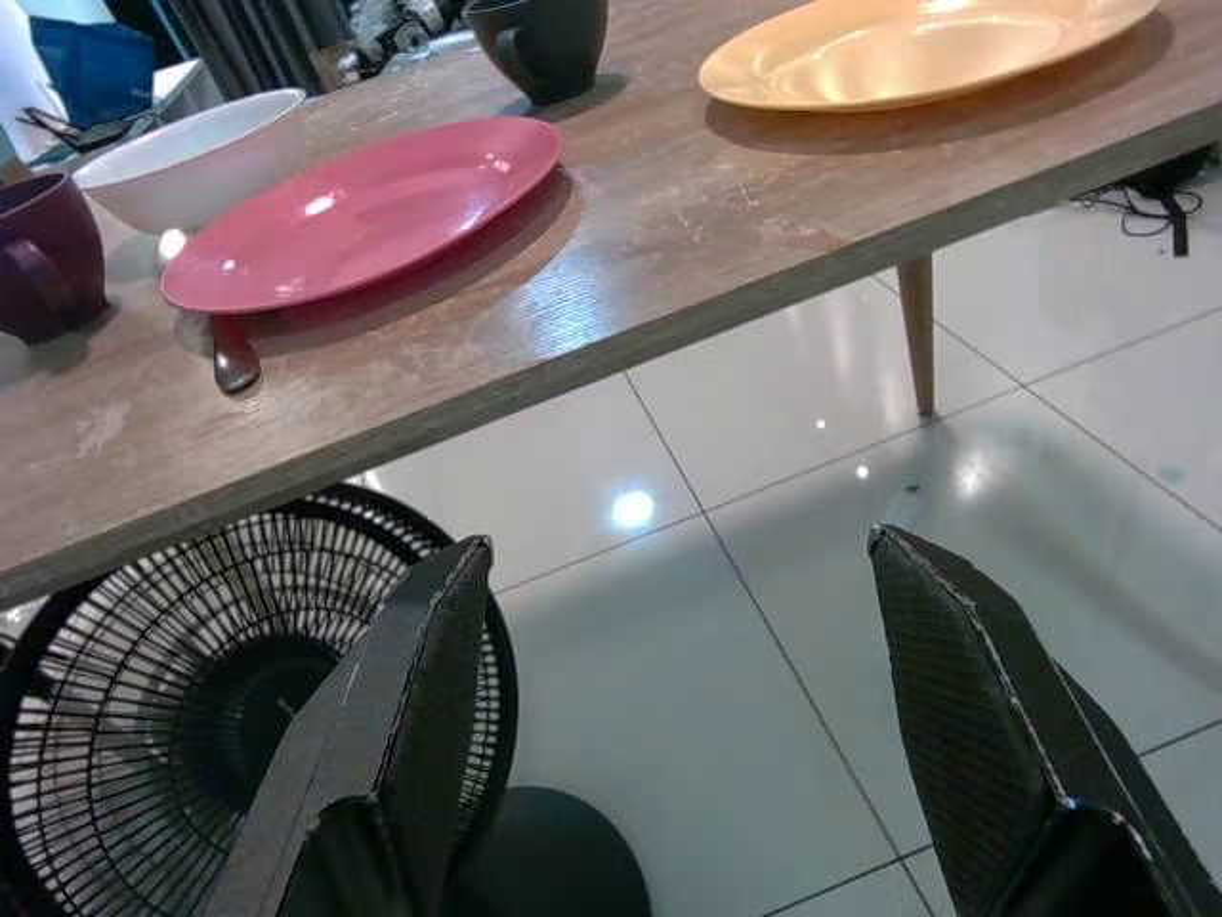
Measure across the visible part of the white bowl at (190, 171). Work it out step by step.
Real span ≈ 12.1 cm
Edge pixels: (109, 210), (300, 121)
Span in the image = √((300 - 109)² + (210 - 121)²) = 211 px
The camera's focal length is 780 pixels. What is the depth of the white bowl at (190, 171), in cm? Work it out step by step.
Depth = focal length × real span / span in the image = 780 × 12.1 / 211 = 44.7 cm
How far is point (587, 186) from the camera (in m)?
0.366
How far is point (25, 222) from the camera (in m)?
0.369
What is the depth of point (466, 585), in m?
0.098
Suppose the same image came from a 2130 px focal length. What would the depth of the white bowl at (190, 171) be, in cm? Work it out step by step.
Depth = focal length × real span / span in the image = 2130 × 12.1 / 211 = 122.1 cm
